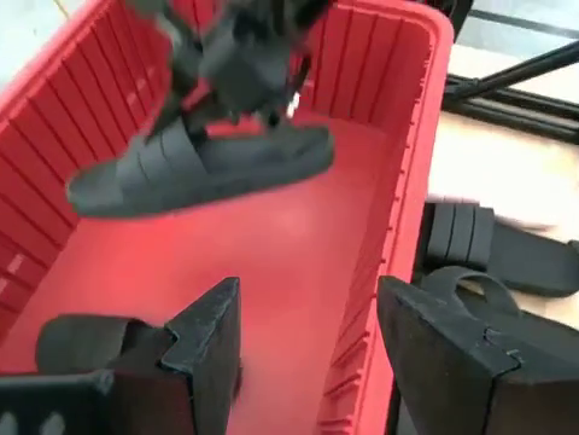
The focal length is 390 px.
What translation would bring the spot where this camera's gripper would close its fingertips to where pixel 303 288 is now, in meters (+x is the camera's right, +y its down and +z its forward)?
(0.012, 0.071, 0.398)

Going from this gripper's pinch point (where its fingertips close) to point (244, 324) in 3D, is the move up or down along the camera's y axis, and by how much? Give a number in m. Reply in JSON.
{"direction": "down", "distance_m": 0.113}

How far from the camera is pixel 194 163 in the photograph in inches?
12.28

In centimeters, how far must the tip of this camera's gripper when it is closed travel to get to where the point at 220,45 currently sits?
19.2

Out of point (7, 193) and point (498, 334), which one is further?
point (7, 193)

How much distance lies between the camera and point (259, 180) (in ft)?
1.11

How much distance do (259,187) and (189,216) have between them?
9.55 inches

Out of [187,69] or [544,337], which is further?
[544,337]

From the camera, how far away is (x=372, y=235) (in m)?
0.45

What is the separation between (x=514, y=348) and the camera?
6.7 centimetres

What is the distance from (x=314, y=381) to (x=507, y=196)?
401 millimetres

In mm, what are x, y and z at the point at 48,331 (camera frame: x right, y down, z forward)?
(-280, 132, 437)

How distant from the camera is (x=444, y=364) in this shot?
0.07 meters

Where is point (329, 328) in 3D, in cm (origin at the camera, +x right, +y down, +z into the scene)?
(4.9, 13.7, 48.4)

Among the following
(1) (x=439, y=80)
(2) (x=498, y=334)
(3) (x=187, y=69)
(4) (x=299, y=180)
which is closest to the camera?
(2) (x=498, y=334)

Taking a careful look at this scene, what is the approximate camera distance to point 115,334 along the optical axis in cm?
41.2

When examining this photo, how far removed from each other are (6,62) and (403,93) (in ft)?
7.87

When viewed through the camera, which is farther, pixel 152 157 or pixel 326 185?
pixel 326 185

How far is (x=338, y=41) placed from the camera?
541 millimetres

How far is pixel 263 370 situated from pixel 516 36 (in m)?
2.60

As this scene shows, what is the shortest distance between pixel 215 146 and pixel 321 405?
0.999 ft

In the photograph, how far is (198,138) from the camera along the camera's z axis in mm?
327

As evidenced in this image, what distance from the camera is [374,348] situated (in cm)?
28.8

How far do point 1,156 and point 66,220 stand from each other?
0.463 ft

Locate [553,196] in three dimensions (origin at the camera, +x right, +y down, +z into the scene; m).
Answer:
(0.398, -0.032, 0.603)

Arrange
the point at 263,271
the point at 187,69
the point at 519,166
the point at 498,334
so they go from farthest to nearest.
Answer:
the point at 519,166
the point at 263,271
the point at 187,69
the point at 498,334

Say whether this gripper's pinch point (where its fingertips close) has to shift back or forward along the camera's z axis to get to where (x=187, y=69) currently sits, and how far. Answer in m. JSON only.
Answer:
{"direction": "forward", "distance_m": 0.175}
